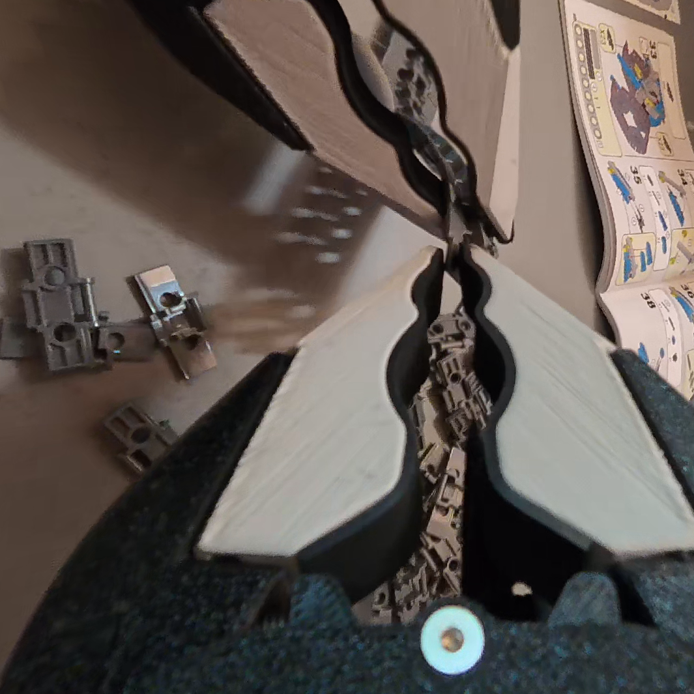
Do you think the spot at pixel (689, 85) or the spot at pixel (636, 232) is closer to the camera? Answer in JSON.

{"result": "spot at pixel (636, 232)"}

More than 50 centimeters between the camera and the booklet at (651, 152)? Answer in JSON.

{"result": false}

Give me the direct distance from the spot at pixel (13, 6) to the booklet at (651, 152). I need it in cm. Answer in JSON.

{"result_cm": 33.1}

What's the camera's distance to the spot at pixel (13, 6) in cm? Answer in JSON.

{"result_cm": 17.3}

Which is farther from the spot the photo was taken from, the spot at pixel (651, 197) or the spot at pixel (328, 452)? Answer in JSON.

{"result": "spot at pixel (651, 197)"}

Distance of the spot at pixel (636, 232) relative to the spot at pixel (651, 197) in cm? Answer in JSON.

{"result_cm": 3.4}

I want the one farther from the camera, the spot at pixel (118, 628) or the spot at pixel (637, 162). Answer in JSON.

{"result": "spot at pixel (637, 162)"}

